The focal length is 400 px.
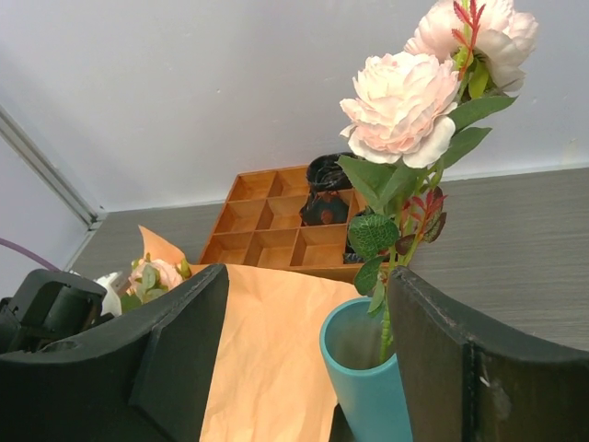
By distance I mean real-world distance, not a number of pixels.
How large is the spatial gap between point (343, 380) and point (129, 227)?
74.0 cm

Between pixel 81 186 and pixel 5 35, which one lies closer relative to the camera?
pixel 5 35

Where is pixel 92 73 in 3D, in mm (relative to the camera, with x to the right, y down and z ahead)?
(-366, -268, 738)

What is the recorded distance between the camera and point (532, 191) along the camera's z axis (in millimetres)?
630

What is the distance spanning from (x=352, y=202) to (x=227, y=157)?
0.288 metres

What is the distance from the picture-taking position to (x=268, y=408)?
489mm

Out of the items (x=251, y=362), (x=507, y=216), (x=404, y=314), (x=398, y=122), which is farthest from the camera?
(x=507, y=216)

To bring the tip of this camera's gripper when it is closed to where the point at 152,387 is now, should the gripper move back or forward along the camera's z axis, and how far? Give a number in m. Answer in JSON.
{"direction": "back", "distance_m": 0.067}

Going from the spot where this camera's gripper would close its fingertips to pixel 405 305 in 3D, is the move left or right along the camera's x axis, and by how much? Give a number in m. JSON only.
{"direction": "right", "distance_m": 0.030}

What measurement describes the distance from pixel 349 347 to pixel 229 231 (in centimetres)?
46.4

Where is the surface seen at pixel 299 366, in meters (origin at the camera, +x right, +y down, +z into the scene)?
(0.007, 0.181, 0.492)

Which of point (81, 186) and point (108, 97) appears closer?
point (108, 97)

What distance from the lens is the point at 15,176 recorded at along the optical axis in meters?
0.871

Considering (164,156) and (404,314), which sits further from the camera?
(164,156)

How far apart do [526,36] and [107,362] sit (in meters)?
0.254

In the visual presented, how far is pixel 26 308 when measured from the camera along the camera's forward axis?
1.193ft

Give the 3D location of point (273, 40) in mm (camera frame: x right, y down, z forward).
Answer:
(-32, -282, 627)

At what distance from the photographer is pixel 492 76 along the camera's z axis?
226 millimetres

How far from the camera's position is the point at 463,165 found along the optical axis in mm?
710

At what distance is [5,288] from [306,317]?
2.251ft

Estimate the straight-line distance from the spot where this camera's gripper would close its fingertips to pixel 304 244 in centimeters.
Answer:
51.9

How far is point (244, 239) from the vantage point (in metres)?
0.711

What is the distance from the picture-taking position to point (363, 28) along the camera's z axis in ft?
1.921

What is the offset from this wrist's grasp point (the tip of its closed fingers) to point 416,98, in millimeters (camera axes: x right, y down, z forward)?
(58, -82, 50)

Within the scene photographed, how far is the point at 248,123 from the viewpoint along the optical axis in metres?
0.746

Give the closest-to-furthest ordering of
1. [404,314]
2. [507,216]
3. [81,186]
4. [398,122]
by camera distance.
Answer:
[404,314], [398,122], [507,216], [81,186]

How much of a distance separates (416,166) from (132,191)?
2.807 ft
